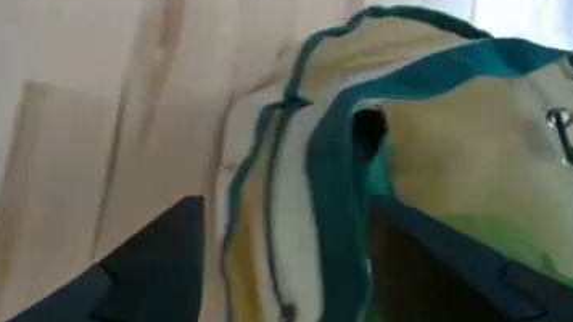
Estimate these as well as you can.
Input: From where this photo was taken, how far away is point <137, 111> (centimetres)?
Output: 25.0 centimetres
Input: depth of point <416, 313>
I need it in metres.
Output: 0.085 metres
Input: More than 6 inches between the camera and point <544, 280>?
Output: nope
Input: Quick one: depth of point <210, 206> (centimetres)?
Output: 26.6 centimetres
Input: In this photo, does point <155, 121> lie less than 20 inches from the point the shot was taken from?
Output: yep
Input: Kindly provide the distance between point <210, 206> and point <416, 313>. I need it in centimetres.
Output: 19.0 centimetres
